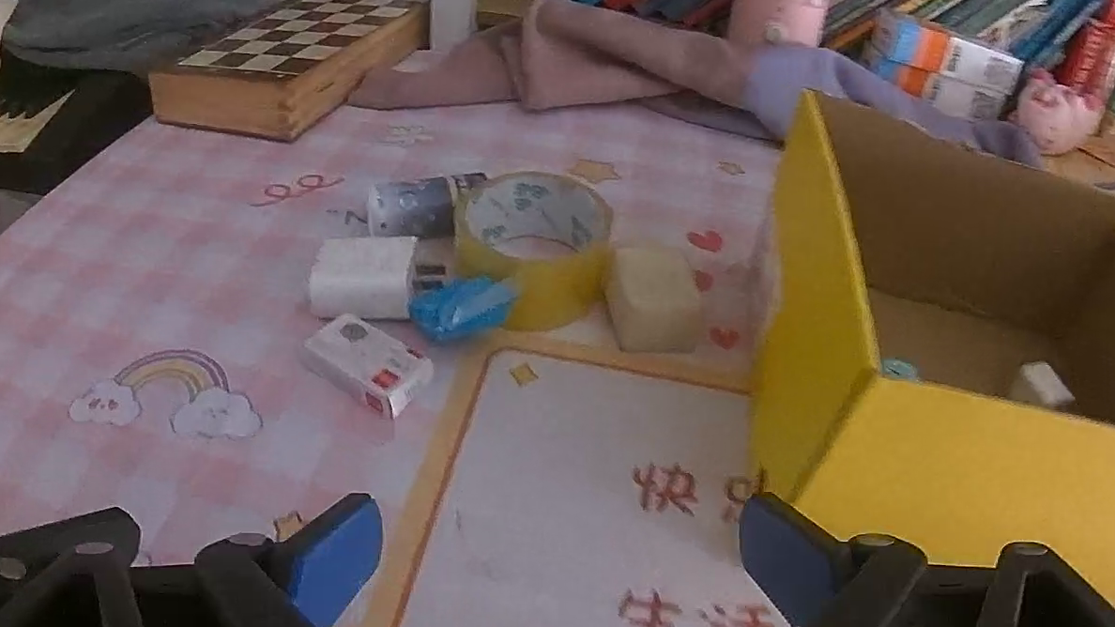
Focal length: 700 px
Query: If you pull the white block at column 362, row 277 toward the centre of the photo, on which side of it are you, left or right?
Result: right
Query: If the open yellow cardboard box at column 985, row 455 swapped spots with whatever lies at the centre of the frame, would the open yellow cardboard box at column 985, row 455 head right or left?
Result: left
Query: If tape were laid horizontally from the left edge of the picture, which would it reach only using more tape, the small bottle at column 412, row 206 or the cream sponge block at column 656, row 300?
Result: the cream sponge block
